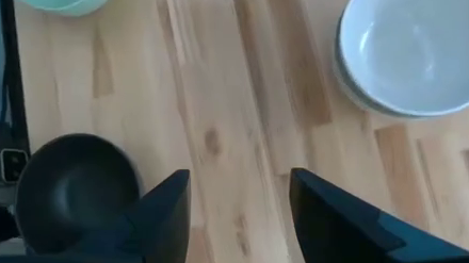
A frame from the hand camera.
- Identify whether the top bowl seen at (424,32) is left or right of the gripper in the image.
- right
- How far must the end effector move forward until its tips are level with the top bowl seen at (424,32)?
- 323 mm
